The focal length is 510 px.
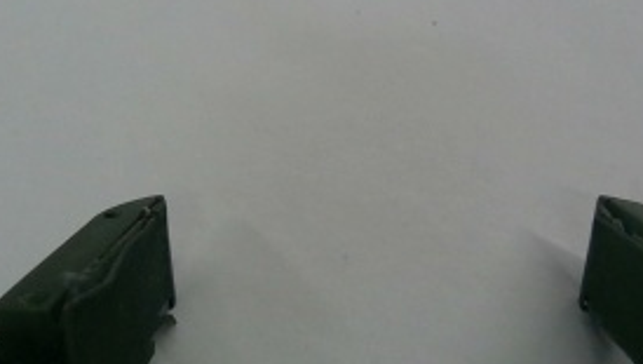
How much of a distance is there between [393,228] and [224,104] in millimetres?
52

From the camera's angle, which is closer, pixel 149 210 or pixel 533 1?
pixel 149 210

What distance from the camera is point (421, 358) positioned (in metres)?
0.096

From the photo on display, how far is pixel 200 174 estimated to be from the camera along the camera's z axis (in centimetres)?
11.7

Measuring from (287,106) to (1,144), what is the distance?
0.224ft

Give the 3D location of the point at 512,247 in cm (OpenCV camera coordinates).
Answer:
(4.1, 1.4, 10.7)

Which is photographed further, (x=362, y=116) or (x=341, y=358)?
(x=362, y=116)

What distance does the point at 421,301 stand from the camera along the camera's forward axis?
0.333ft

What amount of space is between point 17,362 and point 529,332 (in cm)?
8.6

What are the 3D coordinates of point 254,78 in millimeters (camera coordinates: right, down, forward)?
(-17, -26, 131)

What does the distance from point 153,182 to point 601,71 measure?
0.380 ft

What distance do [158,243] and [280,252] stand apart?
29 mm

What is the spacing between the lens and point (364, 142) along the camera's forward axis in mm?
121

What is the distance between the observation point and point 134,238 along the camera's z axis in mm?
76

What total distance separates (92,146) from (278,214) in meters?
0.048

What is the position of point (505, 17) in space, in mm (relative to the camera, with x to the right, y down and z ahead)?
(51, -46, 141)

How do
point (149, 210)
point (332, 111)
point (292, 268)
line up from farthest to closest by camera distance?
1. point (332, 111)
2. point (292, 268)
3. point (149, 210)

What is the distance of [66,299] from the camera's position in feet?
0.203

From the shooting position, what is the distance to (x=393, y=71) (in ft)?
0.432

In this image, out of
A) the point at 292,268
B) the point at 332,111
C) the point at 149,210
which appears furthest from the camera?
the point at 332,111

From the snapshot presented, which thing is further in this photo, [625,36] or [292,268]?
[625,36]

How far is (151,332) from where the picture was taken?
86mm

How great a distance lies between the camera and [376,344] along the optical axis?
9.7cm
